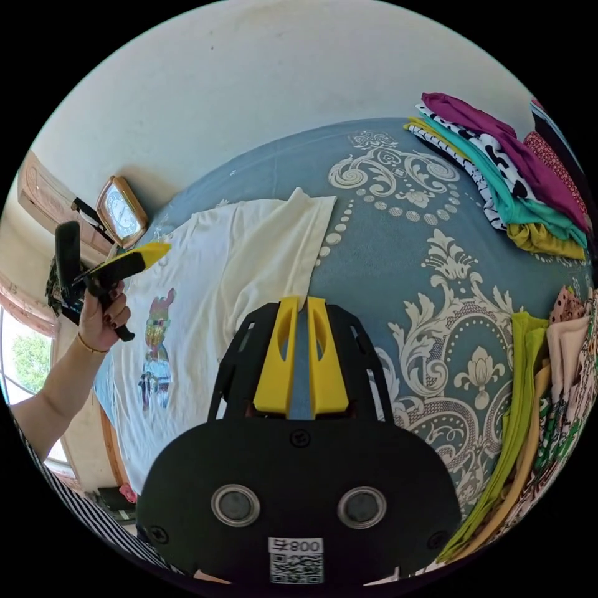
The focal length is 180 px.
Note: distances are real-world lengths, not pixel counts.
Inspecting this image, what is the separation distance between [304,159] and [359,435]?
463mm

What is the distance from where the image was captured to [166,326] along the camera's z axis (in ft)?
0.983

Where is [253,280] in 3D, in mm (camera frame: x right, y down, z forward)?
(-63, -36, 244)

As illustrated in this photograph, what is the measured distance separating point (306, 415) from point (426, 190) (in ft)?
1.146

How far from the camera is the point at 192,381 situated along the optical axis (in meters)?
0.228

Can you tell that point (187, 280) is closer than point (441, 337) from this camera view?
No

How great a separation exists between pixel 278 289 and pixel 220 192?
0.395 metres

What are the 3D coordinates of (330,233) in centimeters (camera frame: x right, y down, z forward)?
(4.4, -9.7, 22.7)

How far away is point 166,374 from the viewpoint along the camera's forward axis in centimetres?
25.7

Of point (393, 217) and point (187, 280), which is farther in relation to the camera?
point (187, 280)

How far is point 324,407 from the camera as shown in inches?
2.33

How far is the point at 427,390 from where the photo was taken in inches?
5.05

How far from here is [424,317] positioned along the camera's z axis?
0.491ft

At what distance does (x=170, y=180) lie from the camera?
21.04 inches

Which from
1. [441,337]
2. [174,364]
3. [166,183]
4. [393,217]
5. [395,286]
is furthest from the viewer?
[166,183]

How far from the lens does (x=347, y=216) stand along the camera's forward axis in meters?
0.228

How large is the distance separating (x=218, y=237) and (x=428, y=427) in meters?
0.429

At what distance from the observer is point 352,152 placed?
279mm

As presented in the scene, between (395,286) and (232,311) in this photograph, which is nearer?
(395,286)

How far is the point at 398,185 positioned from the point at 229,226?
315mm

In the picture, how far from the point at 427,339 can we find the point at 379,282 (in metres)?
0.078

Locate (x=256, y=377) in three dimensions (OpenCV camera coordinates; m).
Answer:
(-0.018, 0.030, 0.069)

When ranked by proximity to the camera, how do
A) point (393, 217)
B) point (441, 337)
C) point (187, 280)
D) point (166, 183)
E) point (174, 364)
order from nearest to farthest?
point (441, 337), point (393, 217), point (174, 364), point (187, 280), point (166, 183)
